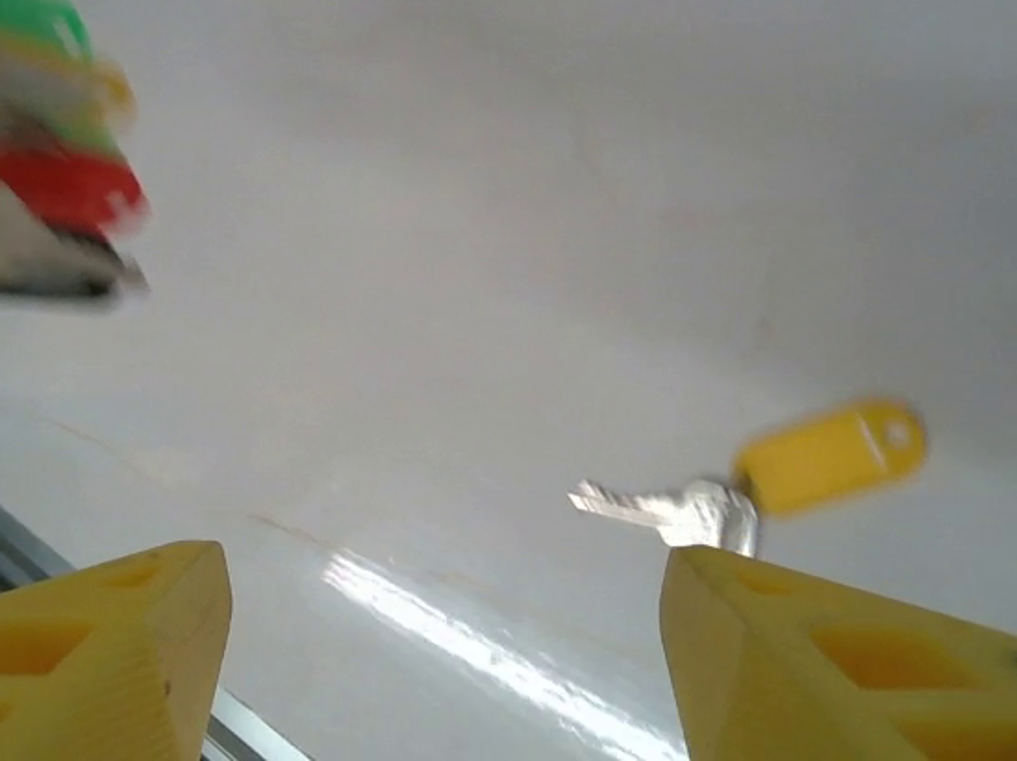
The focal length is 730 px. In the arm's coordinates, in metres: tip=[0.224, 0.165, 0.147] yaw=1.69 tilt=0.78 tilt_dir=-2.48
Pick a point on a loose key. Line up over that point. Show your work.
Loose key: at (745, 493)
Going straight down, the gripper lands at: (656, 504)
Gap right in the picture ≈ 0.025 m
Gap up in the picture ≈ 0.004 m
Picture right, in the arm's axes = (cos(yaw), sin(yaw)) = (cos(1.69), sin(1.69)) = (-0.119, 0.993)
Picture up, in the arm's axes = (-sin(yaw), cos(yaw)) = (-0.993, -0.119)
Move = gap right × picture right + gap up × picture up = 0.025 × (-0.119, 0.993) + 0.004 × (-0.993, -0.119) = (-0.007, 0.024) m
New position = tip + move = (0.224, 0.165) + (-0.007, 0.024) = (0.217, 0.189) m
Length of the move = √((-0.007)² + 0.024²) = 0.025 m
Lined up before the move (within 0.02 m)? 0.025 ≥ 0.02, so no
